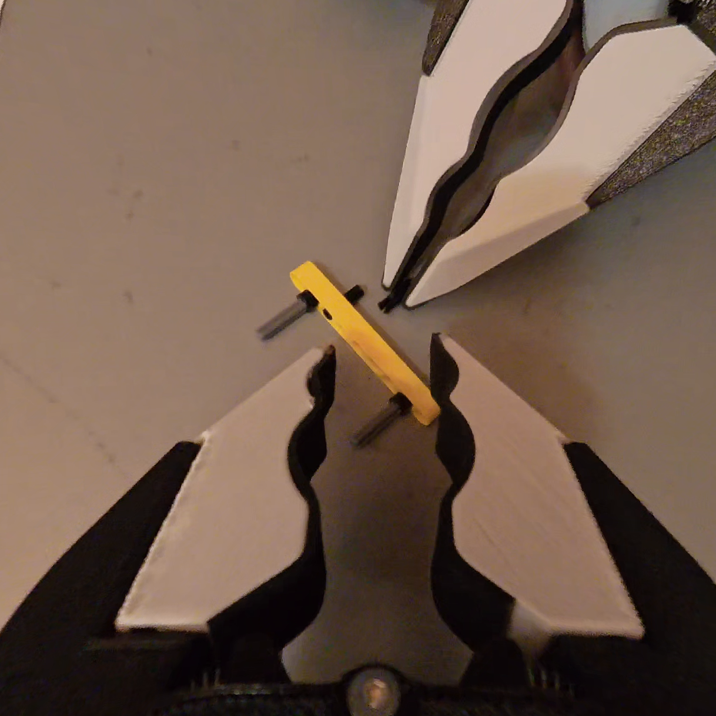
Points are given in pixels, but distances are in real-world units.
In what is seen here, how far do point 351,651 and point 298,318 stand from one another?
108 millimetres

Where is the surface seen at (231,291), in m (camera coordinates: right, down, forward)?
(-0.043, -0.022, 0.170)

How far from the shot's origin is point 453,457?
0.330 ft

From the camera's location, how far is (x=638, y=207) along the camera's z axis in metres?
0.213

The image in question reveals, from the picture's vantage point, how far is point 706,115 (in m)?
0.119

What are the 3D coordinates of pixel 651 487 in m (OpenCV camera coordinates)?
(0.109, 0.049, 0.166)

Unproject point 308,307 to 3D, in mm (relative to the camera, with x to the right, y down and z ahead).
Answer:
(-16, -16, 168)

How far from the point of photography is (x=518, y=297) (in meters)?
0.187

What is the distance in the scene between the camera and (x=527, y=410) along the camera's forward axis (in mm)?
102

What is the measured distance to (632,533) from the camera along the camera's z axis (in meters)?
0.072

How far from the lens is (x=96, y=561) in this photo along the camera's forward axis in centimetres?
7.1

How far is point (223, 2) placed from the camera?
21.5 centimetres

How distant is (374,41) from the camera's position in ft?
0.729
